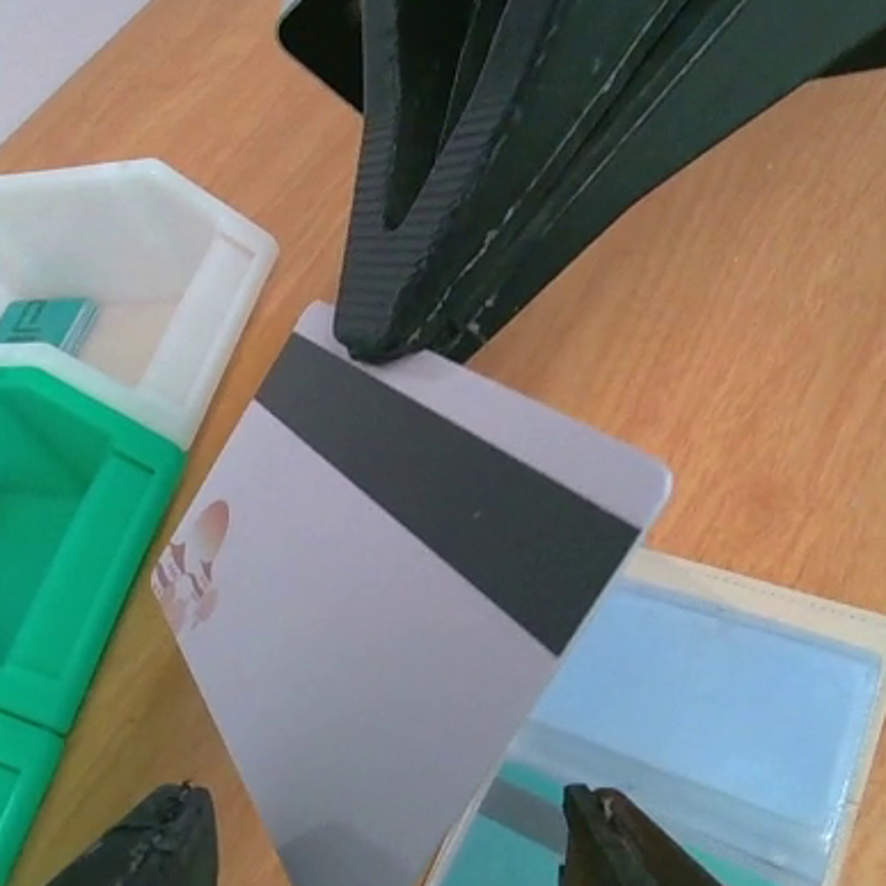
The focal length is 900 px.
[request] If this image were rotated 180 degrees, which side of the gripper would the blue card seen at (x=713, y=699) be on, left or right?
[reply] left
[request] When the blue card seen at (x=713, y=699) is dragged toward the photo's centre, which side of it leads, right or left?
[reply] left
